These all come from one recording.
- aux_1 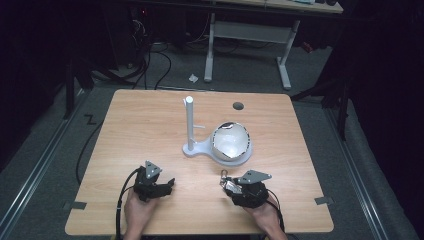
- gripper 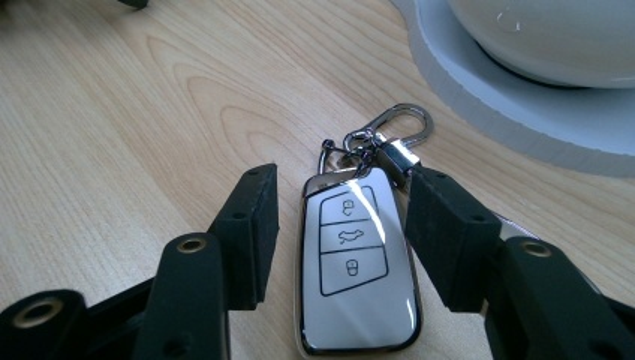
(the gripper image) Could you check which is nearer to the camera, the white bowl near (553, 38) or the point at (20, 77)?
The white bowl near (553, 38).
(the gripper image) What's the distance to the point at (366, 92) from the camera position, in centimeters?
16.4 cm.
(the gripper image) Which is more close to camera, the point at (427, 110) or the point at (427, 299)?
The point at (427, 299).
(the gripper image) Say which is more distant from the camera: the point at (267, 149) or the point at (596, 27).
The point at (267, 149).
